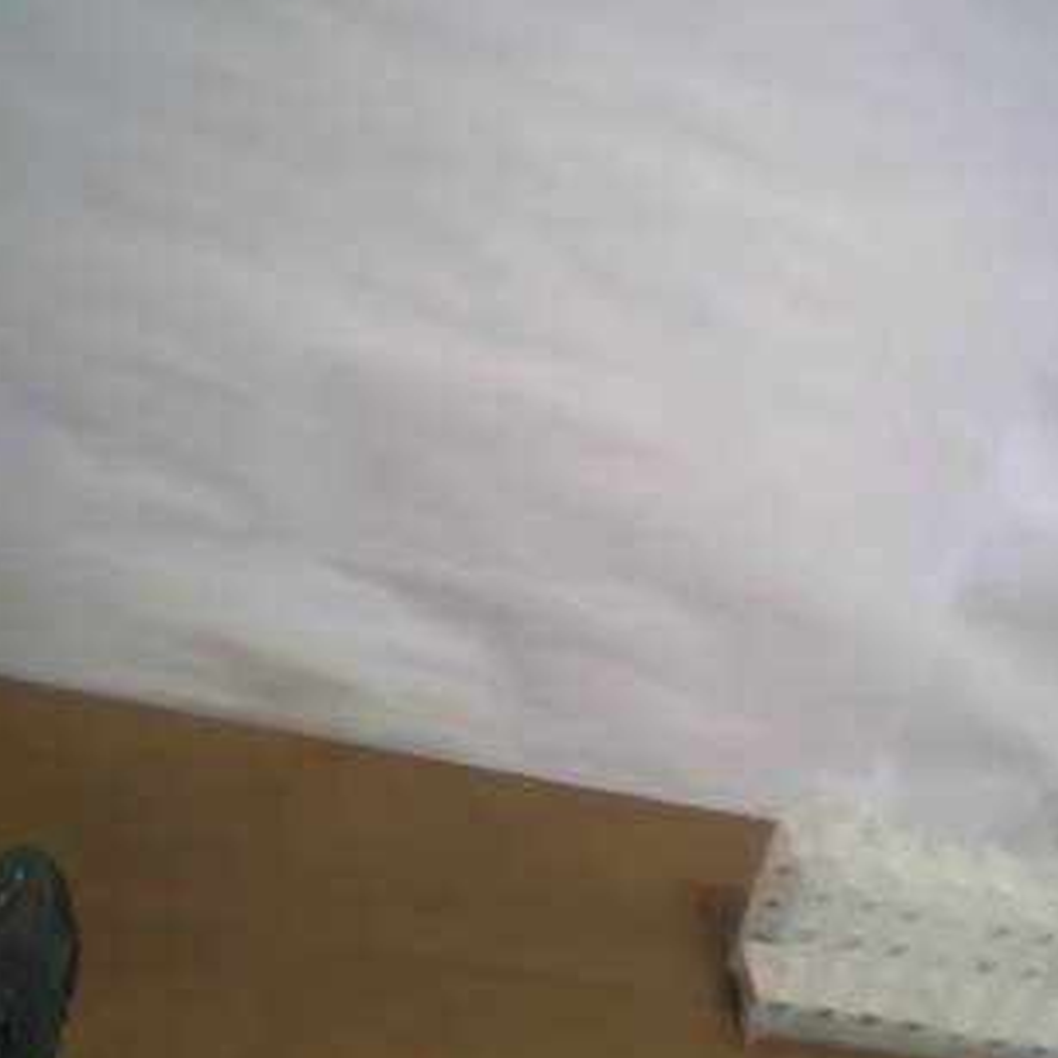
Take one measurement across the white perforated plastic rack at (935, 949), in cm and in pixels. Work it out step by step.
Actual span ≈ 10.1 cm
Opposite edges: (929, 1054), (960, 843)
Span in pixels = sqrt((960 - 929)^2 + (1054 - 843)^2) = 213 px
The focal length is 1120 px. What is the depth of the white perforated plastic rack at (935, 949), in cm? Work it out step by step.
Depth = focal length * actual span / span in pixels = 1120 * 10.1 / 213 = 53.1 cm
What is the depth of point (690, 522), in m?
0.63
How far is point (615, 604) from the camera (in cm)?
64.4
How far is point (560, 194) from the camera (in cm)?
56.6
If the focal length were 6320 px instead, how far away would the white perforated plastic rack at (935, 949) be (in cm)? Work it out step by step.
Depth = focal length * actual span / span in pixels = 6320 * 10.1 / 213 = 299.7 cm
